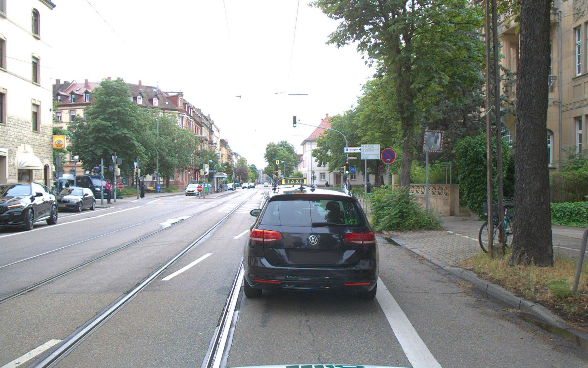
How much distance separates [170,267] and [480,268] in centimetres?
559

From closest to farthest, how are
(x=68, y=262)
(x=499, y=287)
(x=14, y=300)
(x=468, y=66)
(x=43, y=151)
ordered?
(x=14, y=300)
(x=499, y=287)
(x=68, y=262)
(x=468, y=66)
(x=43, y=151)

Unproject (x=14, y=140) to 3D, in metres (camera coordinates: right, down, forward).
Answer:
(-19.75, -2.69, 34.39)

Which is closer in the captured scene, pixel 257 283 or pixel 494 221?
pixel 257 283

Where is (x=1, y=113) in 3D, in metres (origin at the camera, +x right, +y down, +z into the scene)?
(-20.00, -4.36, 33.33)

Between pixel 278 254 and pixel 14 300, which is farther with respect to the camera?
pixel 14 300

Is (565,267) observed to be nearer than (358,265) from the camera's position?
No

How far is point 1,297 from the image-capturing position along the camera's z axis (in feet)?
22.3

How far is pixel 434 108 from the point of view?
2214 cm

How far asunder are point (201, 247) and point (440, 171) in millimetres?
17812

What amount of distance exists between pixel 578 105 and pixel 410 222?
39.3 ft

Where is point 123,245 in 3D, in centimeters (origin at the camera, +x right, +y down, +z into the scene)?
(-442, 155, 1245)

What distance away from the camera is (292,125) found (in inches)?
1495

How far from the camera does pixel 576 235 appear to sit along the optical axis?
13.8 m

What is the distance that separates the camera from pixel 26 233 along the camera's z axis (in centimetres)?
1695

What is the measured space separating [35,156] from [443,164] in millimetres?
29757

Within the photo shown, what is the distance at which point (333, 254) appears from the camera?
5802 millimetres

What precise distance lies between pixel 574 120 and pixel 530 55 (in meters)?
17.6

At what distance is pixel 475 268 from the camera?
8751 mm

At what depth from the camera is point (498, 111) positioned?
9435mm

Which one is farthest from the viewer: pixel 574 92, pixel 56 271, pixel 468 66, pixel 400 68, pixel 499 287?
pixel 574 92

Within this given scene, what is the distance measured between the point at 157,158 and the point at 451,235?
5848 centimetres

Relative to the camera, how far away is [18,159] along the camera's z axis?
34946 mm
